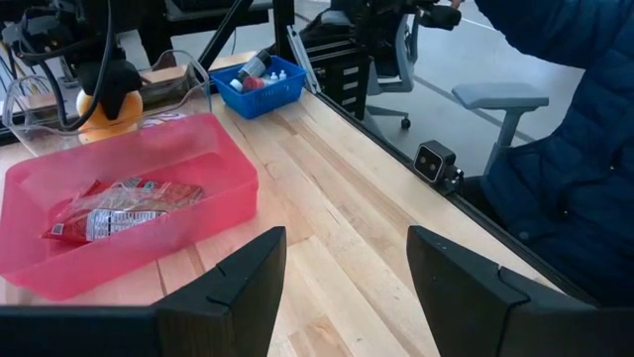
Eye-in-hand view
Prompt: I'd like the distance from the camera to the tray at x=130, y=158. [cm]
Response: About 45.1 centimeters

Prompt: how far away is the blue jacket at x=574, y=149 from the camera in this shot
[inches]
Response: About 22.6 inches

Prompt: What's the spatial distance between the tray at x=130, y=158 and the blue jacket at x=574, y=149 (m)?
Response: About 0.739 meters

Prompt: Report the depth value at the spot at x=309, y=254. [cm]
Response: About 37.2 centimeters

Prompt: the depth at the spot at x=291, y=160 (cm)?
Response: About 50.2 centimeters

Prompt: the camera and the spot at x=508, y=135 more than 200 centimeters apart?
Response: Nope

